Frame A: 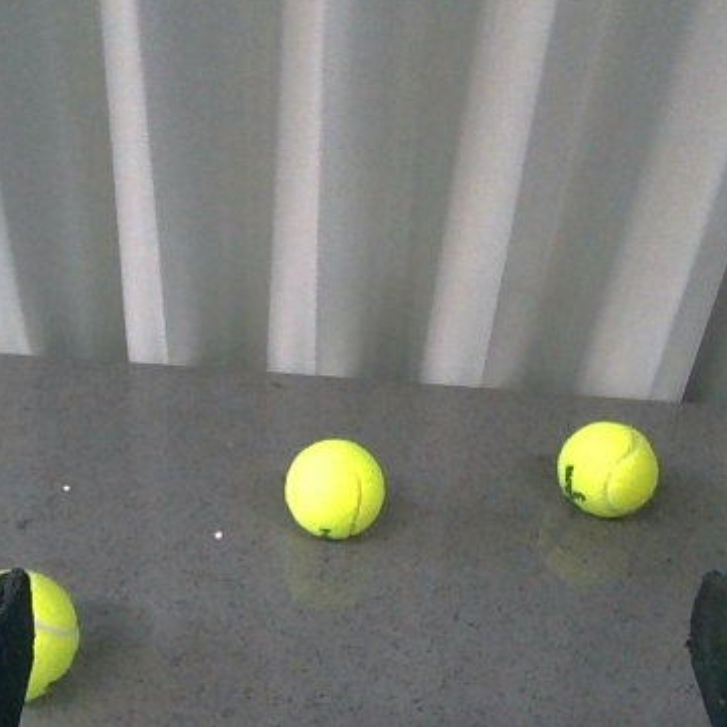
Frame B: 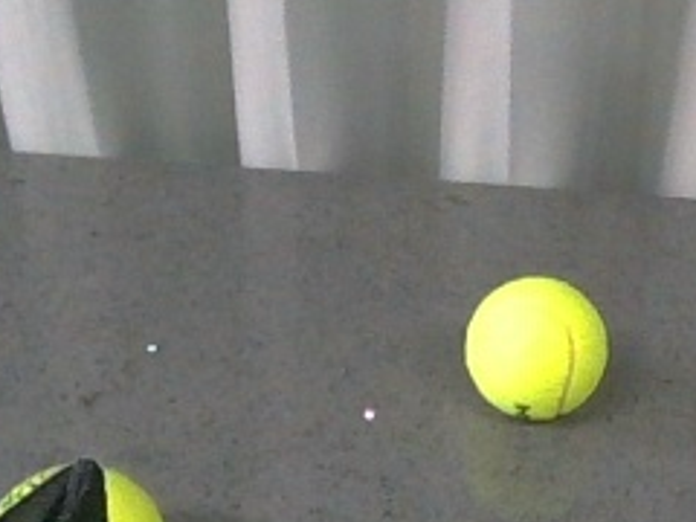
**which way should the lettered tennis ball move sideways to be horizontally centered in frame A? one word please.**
left

